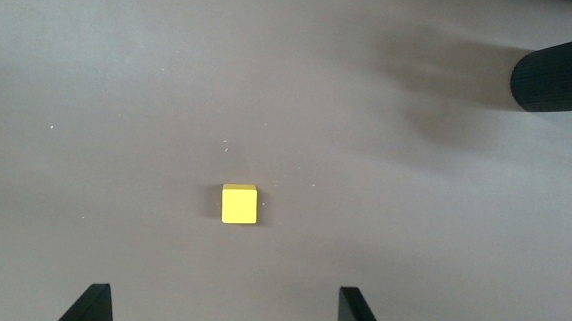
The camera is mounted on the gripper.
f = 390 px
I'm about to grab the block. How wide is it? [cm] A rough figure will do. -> 5
